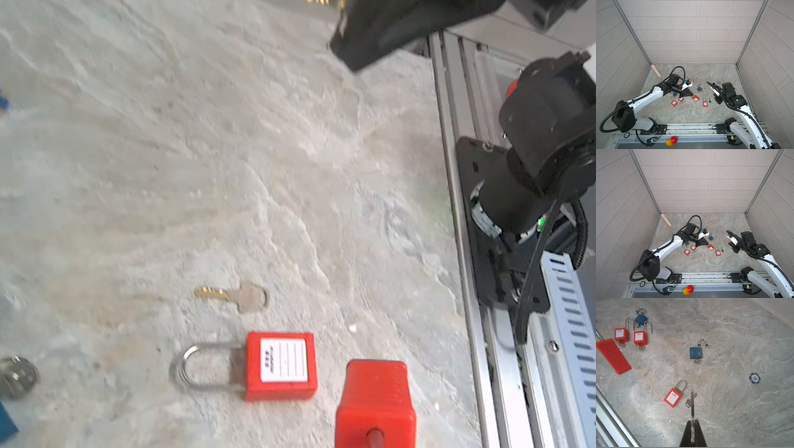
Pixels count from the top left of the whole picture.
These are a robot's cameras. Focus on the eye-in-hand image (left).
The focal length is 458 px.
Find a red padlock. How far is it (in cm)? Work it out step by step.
Pixel: (376, 419)
Edges: (335, 437), (416, 440)
Span in pixels = sqrt((416 - 335)^2 + (440 - 437)^2) = 81 px
Physical span: about 2.1 cm
Distance = focal length * physical span / span in pixels = 458 * 2.1 / 81 = 11.9 cm
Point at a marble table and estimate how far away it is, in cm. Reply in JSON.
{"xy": [82, 112], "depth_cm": 38.1}
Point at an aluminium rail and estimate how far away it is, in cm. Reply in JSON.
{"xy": [497, 419], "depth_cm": 36.0}
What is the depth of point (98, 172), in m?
0.357
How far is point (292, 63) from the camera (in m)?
0.507
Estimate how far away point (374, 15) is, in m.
0.186
